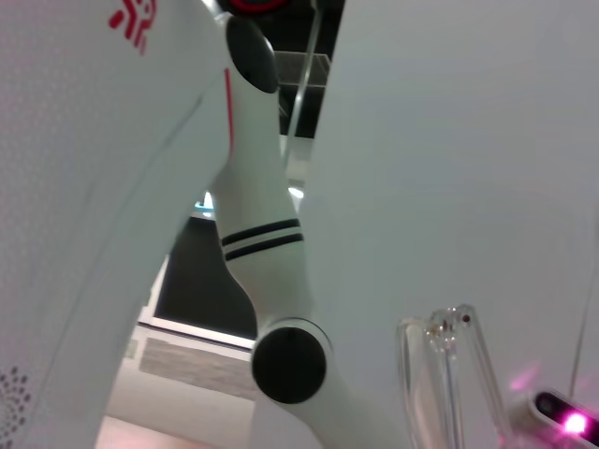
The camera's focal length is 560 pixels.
Looking at this photo, is point x=197, y=104 or point x=28, y=103 farther from where the picture was taken? Reply in plain English. -> Measured from the camera, the farther of point x=197, y=104 and point x=28, y=103 is point x=197, y=104.
In this picture, how far from the camera is point x=478, y=318? Reply in plain English. -> The depth of point x=478, y=318 is 28.8 inches.
how far away is point x=200, y=393 from the camera in this shot
Reply in plain English. -> Point x=200, y=393 is at a depth of 158.7 inches.
